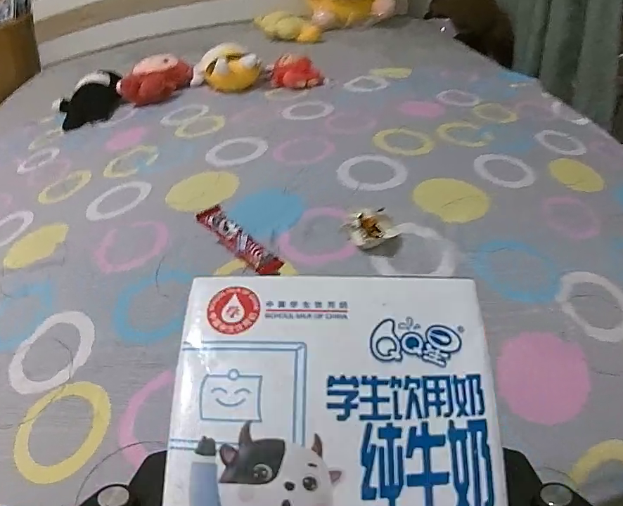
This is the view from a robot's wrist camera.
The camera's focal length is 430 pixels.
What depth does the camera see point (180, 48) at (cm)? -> 149.2 centimeters
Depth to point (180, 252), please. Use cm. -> 50.6 centimeters
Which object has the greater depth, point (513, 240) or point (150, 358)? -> point (513, 240)
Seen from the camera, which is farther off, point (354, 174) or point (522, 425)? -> point (354, 174)
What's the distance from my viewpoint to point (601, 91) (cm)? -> 101.4 centimeters
